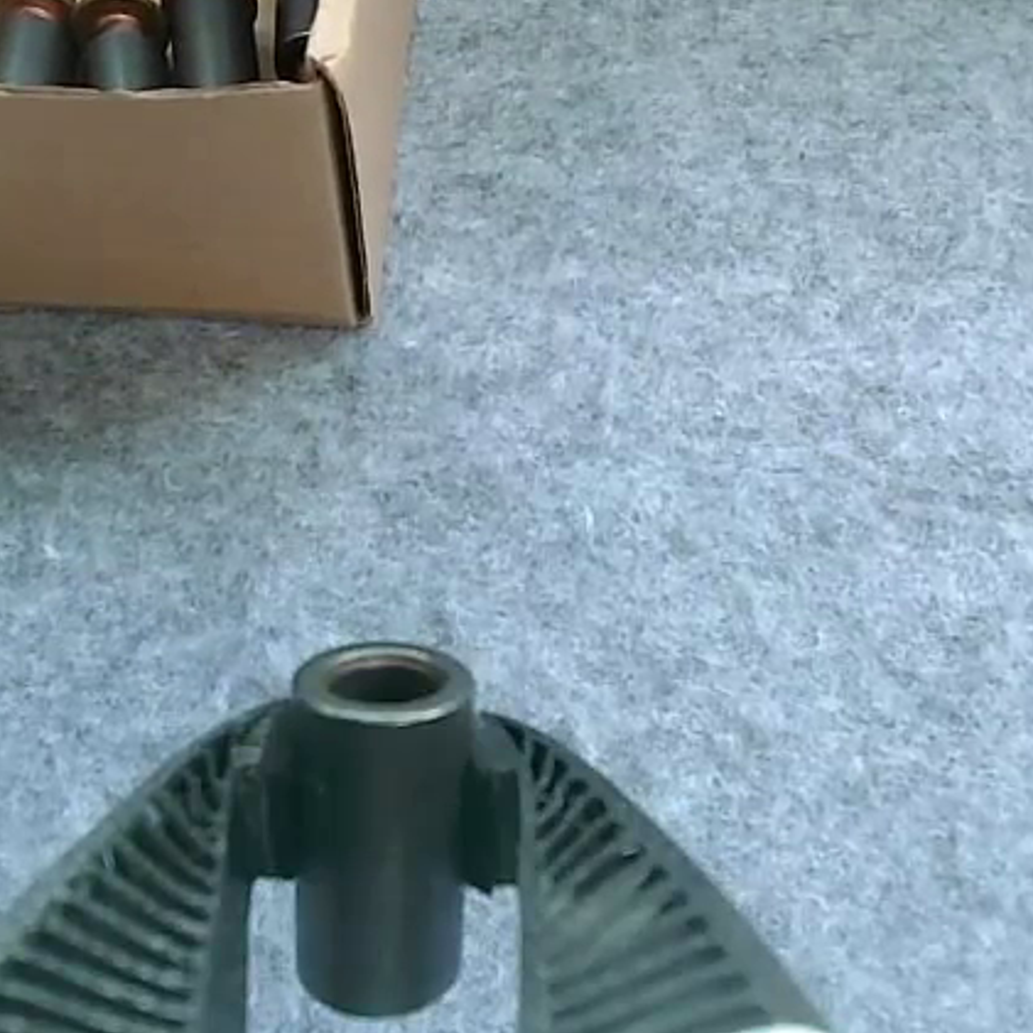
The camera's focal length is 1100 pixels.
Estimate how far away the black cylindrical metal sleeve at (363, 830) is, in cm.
11.2
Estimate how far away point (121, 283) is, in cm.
20.4
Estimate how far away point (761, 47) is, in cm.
24.1
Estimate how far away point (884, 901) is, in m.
0.178
